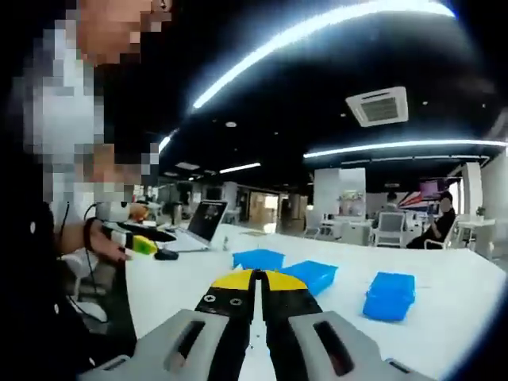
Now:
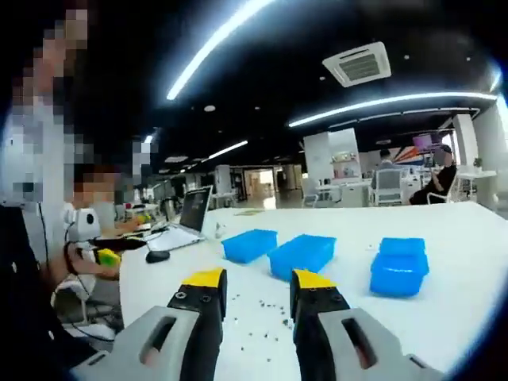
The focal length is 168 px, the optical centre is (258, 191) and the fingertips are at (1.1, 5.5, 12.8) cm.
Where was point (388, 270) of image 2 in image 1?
[380, 297]
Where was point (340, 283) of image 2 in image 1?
[337, 305]
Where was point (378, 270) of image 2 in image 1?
[371, 297]
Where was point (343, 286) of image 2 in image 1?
[339, 307]
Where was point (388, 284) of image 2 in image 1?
[379, 309]
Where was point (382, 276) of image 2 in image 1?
[374, 302]
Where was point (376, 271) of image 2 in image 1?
[369, 298]
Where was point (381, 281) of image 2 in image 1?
[373, 306]
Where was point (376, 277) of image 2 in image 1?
[369, 303]
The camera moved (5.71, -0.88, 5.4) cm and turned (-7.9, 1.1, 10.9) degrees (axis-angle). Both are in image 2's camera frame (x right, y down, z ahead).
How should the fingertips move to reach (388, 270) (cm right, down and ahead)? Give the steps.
In image 1: (380, 297)
Lens distortion: too large to triangulate
Depth by eye ≈ 19.7 cm
Right of the camera ≈ 22.2 cm
Down from the camera ≈ 13.4 cm
From the fingertips = (right, down, depth) - fingertips = (22.2, 13.4, 19.7) - (1.1, 5.5, 12.8) = (21.1, 7.9, 6.9) cm
Between the fingers? no
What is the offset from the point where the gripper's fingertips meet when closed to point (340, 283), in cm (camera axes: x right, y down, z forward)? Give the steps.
In image 1: (337, 305)
Lens distortion: too large to triangulate
Depth by eye ≈ 27.9 cm
Right of the camera ≈ 17.1 cm
Down from the camera ≈ 19.1 cm
From the fingertips = (right, down, depth) - fingertips = (17.1, 19.1, 27.9) - (1.1, 5.5, 12.8) = (16.0, 13.6, 15.1) cm
Between the fingers? no
